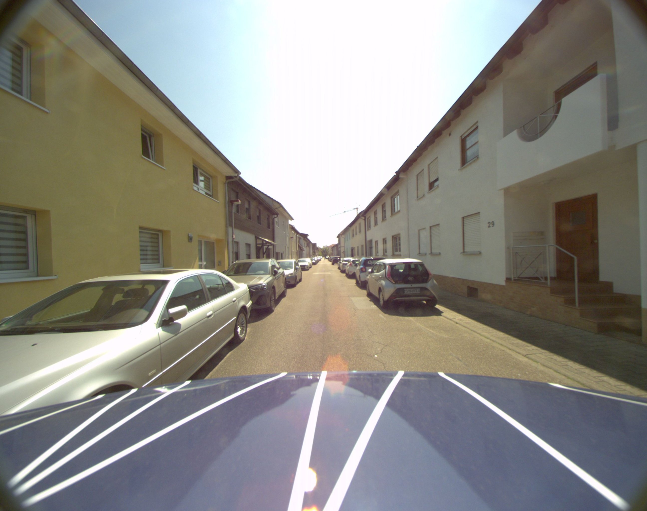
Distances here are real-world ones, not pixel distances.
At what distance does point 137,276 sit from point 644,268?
976cm

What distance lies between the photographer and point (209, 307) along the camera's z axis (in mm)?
3992

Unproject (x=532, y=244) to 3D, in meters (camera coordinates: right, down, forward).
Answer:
(5.48, -0.36, 5.99)

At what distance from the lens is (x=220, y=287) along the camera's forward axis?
13.2 feet

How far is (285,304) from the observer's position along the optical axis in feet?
27.7

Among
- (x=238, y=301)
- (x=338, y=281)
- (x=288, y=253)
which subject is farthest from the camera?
(x=288, y=253)

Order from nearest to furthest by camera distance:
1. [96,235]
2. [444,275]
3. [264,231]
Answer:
[96,235] < [444,275] < [264,231]

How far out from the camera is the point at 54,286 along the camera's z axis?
3.97 meters

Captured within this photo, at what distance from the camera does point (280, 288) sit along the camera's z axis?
27.4ft

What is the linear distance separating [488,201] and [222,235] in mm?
10308

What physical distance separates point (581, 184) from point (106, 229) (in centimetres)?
1077

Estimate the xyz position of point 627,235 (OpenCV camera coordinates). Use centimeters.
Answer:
(597, -45, 448)

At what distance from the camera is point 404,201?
44.0ft

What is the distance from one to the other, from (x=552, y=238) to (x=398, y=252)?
361 inches

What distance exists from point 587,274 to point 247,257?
1478 cm

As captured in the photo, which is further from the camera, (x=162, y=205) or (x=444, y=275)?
(x=444, y=275)

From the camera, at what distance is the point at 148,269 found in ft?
22.4

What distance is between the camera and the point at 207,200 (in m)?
9.24

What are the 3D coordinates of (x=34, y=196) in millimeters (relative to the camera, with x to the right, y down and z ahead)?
(-4756, -1003, 3716)

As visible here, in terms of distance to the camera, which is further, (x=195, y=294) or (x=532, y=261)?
(x=532, y=261)

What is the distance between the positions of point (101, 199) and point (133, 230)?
0.99m

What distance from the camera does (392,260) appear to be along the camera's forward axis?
53.0ft

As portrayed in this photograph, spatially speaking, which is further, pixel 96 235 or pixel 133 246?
pixel 133 246
